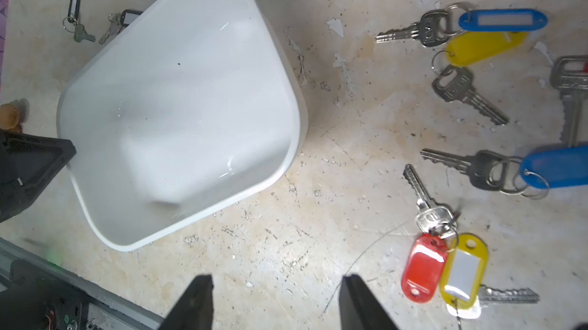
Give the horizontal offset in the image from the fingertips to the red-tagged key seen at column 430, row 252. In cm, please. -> Something like 11.9 centimetres right.
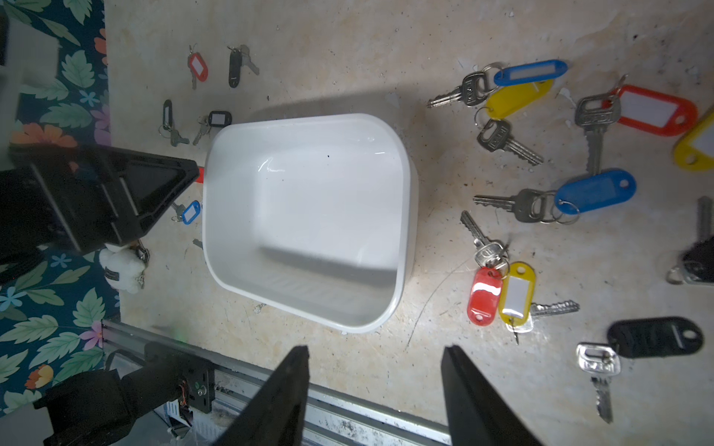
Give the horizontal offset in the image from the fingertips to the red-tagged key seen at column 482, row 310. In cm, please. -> Something like 9.9 centimetres right.
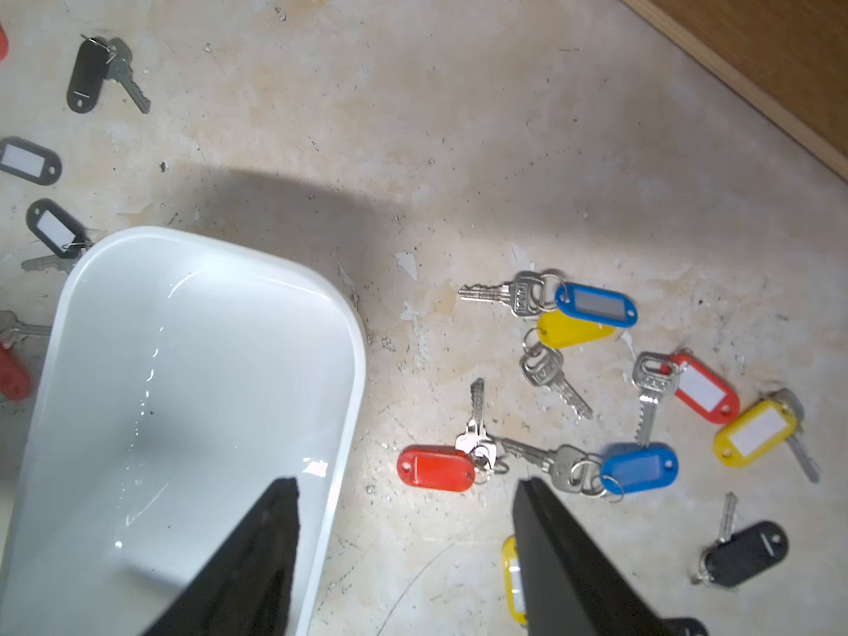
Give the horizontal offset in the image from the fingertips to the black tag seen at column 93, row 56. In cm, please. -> Something like 20.7 centimetres left.
